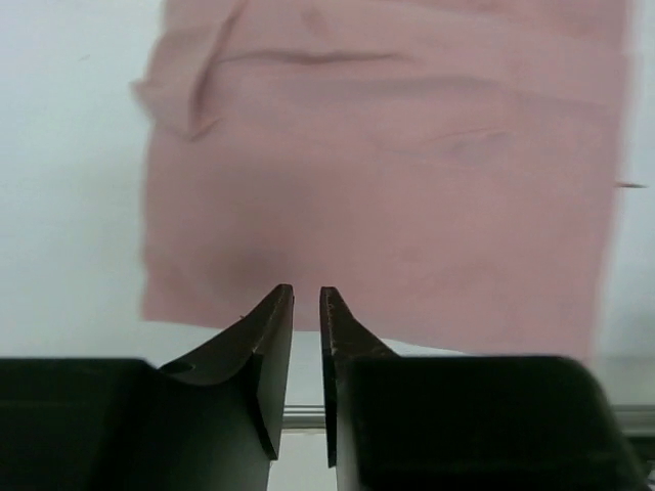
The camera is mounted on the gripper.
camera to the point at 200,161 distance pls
291mm.
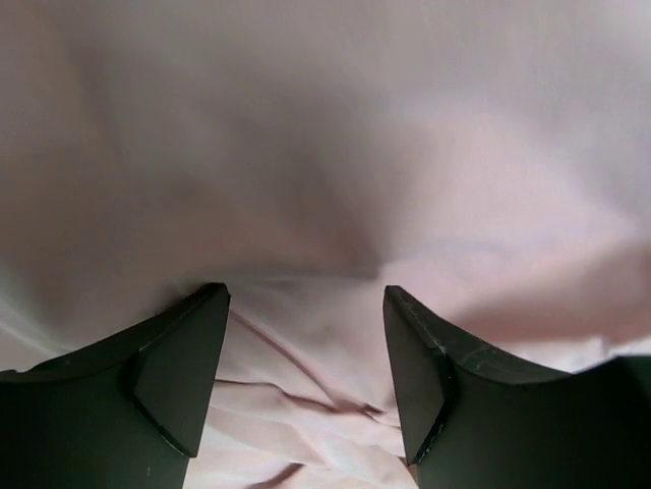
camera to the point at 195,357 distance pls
115mm.
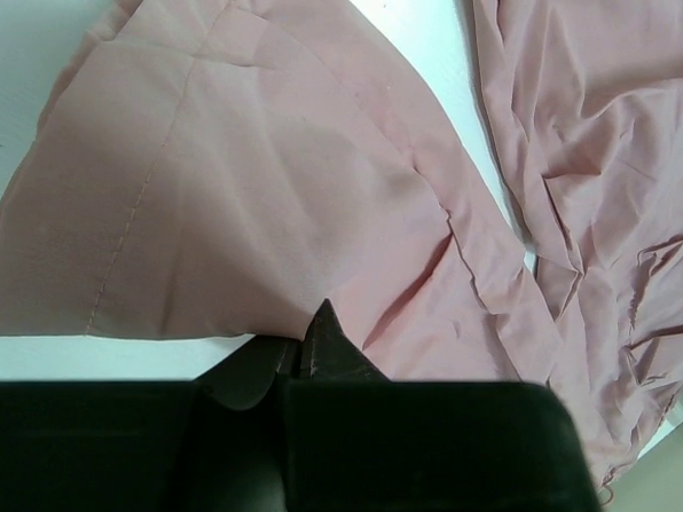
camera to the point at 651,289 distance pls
466mm.
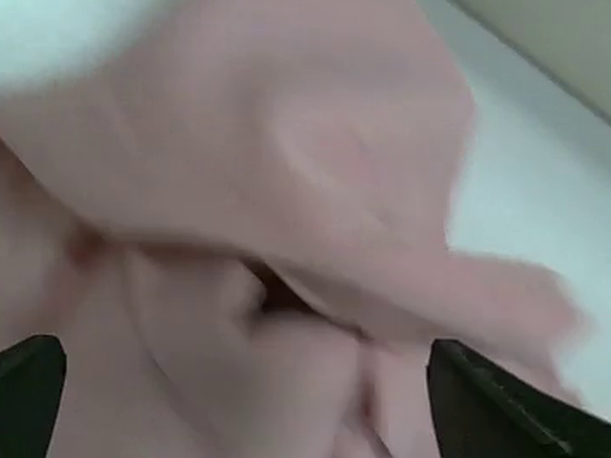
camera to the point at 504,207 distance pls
463mm.
